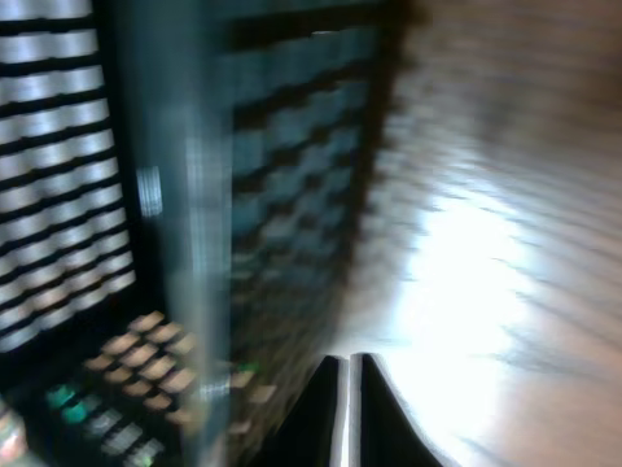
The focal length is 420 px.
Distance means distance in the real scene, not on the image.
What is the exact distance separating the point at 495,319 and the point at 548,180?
0.052 metres

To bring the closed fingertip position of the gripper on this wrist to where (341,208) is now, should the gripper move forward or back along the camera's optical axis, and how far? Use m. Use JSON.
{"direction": "forward", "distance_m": 0.043}

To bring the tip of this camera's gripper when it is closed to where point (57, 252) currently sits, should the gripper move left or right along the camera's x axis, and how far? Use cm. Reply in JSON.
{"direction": "left", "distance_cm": 11.2}

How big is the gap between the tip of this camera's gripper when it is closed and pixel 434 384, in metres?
0.088

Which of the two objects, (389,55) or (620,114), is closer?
(620,114)

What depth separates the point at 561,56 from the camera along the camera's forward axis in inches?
3.79

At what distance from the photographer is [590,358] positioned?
127mm

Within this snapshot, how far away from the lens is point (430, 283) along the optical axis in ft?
0.478

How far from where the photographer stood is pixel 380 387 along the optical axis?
7.8cm

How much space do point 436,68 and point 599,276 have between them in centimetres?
7.6

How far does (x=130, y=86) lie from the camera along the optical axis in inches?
7.03

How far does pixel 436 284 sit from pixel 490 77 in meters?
0.071

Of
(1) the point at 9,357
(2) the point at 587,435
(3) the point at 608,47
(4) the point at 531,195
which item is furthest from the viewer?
(1) the point at 9,357

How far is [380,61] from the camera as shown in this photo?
0.119 meters

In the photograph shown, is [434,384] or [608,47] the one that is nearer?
[608,47]

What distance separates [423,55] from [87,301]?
0.575 ft

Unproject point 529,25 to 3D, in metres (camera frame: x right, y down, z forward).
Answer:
(0.053, -0.051, 0.097)

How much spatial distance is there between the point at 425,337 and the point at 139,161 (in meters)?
0.144

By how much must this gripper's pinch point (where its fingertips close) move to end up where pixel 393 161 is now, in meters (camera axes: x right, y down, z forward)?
(0.018, -0.057, 0.037)

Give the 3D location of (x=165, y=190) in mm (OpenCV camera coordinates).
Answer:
(-64, -19, 193)

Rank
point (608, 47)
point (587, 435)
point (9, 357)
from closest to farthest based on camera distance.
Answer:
1. point (608, 47)
2. point (587, 435)
3. point (9, 357)

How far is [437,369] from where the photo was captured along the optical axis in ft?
0.534

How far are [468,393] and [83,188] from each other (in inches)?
6.98

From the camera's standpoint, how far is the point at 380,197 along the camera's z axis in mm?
141

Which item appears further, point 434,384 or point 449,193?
point 434,384

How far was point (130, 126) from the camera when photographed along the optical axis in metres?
0.186

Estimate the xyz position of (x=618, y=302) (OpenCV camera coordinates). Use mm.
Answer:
(90, 20, 115)
